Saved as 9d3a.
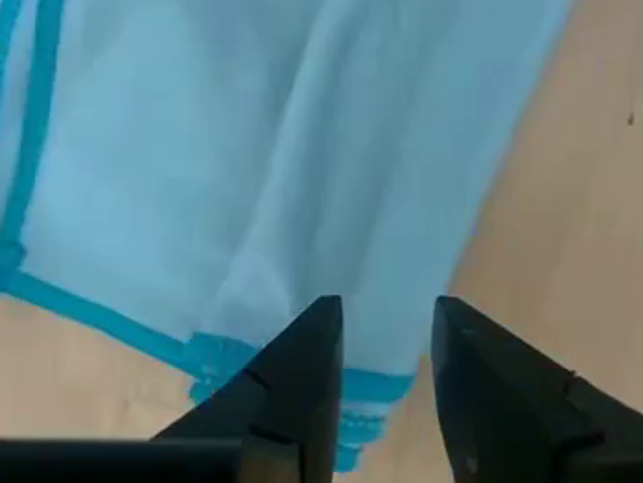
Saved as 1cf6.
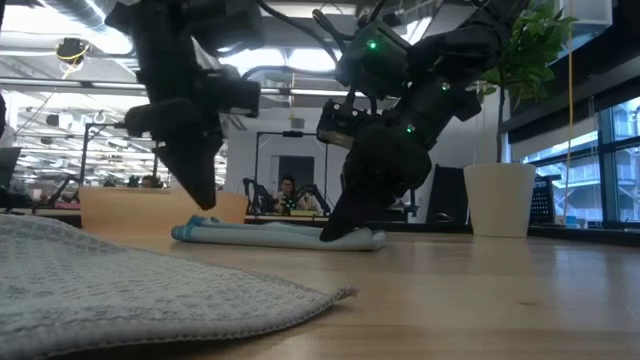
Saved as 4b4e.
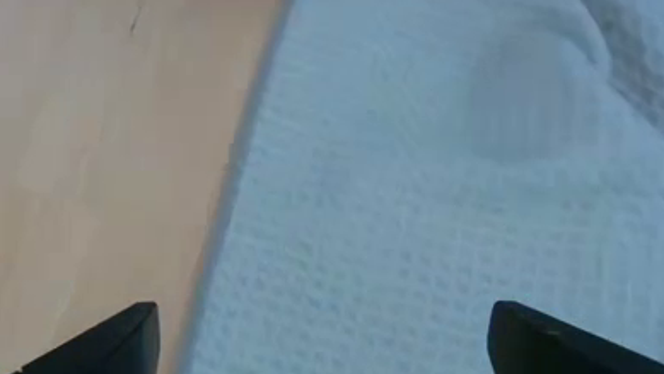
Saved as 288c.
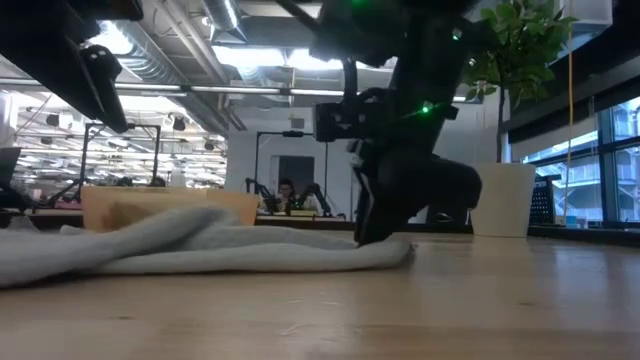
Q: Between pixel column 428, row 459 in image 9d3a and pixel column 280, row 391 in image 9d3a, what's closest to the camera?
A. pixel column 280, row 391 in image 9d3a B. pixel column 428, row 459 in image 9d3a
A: A
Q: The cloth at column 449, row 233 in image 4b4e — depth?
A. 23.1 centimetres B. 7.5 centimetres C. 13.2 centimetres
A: A
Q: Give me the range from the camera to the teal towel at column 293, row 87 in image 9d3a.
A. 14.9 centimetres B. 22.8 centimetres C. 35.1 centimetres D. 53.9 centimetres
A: A
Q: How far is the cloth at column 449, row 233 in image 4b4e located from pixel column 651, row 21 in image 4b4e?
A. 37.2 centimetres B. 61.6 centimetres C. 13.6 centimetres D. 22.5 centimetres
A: C
